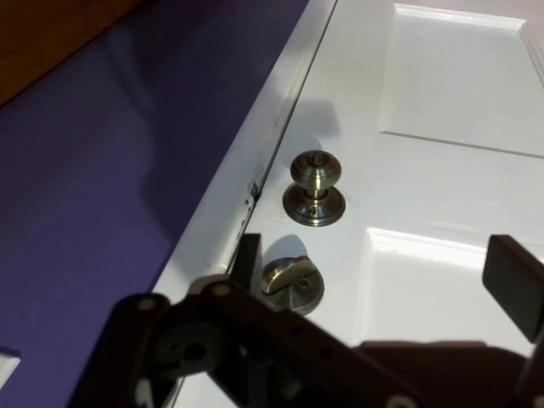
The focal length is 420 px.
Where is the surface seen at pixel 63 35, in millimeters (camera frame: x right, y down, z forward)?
(-313, -254, 643)

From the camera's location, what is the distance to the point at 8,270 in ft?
1.301

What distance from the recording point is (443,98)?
620 mm

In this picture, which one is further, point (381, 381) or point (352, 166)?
point (352, 166)

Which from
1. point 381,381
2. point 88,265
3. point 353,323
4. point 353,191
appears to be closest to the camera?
point 381,381

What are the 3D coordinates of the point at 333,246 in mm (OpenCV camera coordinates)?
(62, 42, 415)

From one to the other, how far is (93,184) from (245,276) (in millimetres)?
400

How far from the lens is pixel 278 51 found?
0.696 metres

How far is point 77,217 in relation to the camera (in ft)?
1.447

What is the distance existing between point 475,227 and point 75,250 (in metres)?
0.410

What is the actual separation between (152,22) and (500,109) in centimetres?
60.7

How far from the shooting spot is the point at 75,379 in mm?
328

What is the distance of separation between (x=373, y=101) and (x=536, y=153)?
22.9 cm

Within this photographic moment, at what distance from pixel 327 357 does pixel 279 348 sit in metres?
0.010

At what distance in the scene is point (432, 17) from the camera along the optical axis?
2.754 feet

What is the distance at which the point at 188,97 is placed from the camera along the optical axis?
595 millimetres

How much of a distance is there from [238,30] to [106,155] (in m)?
0.375

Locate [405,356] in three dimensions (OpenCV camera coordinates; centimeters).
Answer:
(3.0, 3.4, 9.1)

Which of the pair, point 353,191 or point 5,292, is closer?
point 5,292

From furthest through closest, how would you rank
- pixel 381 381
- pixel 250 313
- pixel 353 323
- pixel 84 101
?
1. pixel 84 101
2. pixel 353 323
3. pixel 250 313
4. pixel 381 381

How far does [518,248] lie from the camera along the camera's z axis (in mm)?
138

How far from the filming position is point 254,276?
0.132 m

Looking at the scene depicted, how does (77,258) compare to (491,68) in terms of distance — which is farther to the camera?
(491,68)
